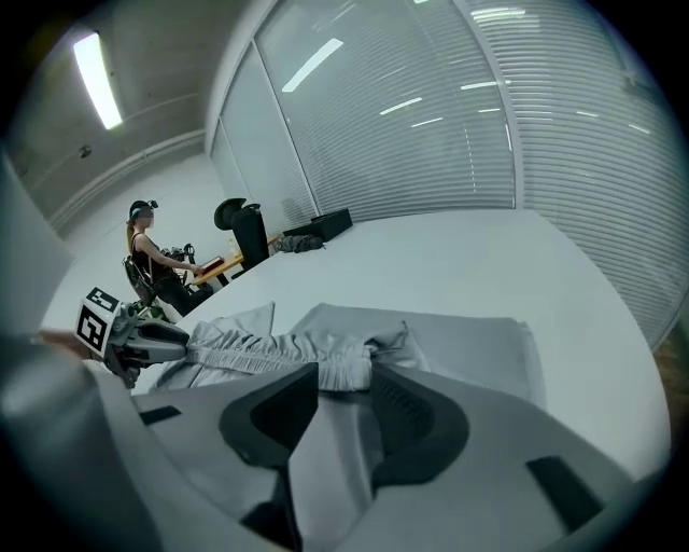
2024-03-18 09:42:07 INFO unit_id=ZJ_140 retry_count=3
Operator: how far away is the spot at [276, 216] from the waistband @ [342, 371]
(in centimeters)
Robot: 164.1 centimeters
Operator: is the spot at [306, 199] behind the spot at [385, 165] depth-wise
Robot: yes
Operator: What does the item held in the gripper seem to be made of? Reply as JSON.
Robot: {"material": "fabric"}
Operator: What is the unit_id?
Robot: ZJ_140
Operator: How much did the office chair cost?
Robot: I can't tell the chair's price from a photo.
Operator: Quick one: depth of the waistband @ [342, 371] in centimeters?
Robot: 12.9 centimeters
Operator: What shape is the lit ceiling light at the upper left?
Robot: It is a long, narrow rectangle.
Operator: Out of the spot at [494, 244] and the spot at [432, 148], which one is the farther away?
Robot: the spot at [432, 148]
